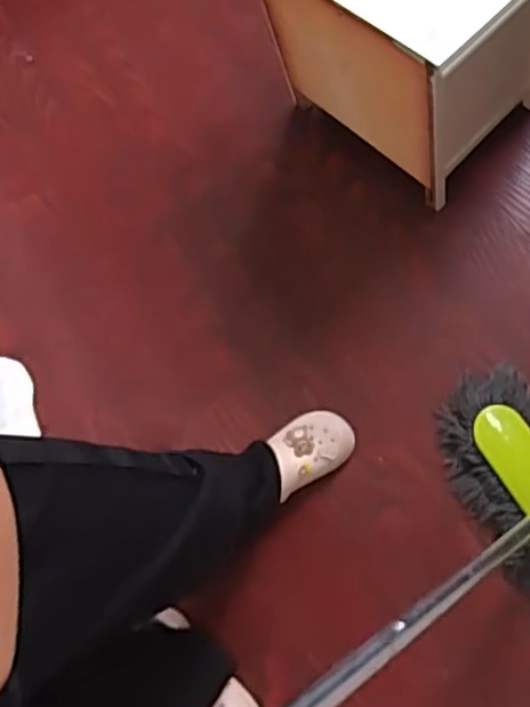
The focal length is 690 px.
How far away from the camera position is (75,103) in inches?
66.03

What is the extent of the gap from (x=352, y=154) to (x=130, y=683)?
0.98 metres

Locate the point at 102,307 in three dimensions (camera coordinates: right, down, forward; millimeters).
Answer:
(-313, -109, 1511)

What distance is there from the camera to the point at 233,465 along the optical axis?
108.9 cm

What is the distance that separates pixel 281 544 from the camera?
4.099 feet

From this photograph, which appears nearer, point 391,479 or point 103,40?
point 391,479

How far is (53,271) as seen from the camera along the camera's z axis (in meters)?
1.55

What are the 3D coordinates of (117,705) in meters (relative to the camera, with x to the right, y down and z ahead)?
(-0.126, 0.318, 0.818)

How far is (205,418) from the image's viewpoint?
1377 mm

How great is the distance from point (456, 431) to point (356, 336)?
0.26 meters

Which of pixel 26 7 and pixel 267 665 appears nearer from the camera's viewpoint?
pixel 267 665

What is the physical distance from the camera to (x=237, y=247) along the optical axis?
4.892 ft

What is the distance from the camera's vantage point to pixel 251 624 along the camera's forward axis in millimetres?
1224

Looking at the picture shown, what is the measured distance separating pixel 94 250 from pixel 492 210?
0.85 meters

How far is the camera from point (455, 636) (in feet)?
3.86

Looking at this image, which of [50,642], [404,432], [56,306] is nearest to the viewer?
[50,642]

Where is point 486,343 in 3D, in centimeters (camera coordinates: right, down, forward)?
(41.4, -1.8, 128.0)

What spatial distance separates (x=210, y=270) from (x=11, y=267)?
401 millimetres

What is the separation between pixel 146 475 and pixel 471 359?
29.17 inches

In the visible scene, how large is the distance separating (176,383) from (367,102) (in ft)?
2.09

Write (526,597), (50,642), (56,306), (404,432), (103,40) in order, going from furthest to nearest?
(103,40) > (56,306) > (404,432) > (526,597) > (50,642)

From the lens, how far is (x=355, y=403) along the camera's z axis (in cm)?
131.6

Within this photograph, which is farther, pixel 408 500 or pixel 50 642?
pixel 408 500
